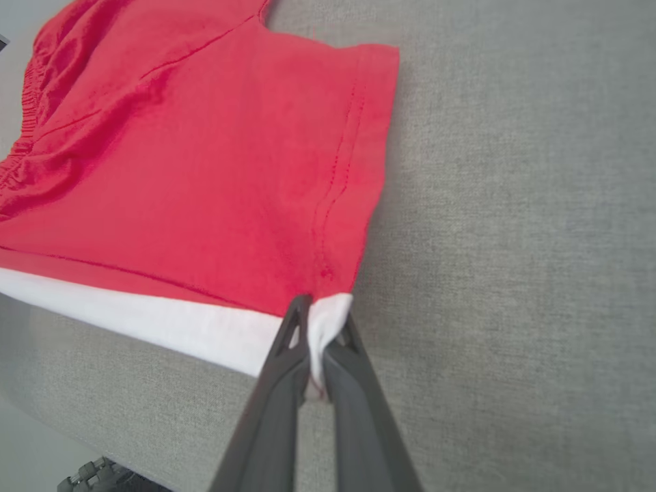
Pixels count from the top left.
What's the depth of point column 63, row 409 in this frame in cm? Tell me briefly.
I'd say 20.8 cm.
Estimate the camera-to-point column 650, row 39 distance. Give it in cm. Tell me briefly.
Somewhere near 12.9 cm.
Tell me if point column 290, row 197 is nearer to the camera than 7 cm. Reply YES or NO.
NO.
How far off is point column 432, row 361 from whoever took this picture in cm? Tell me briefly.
12.6 cm from the camera.
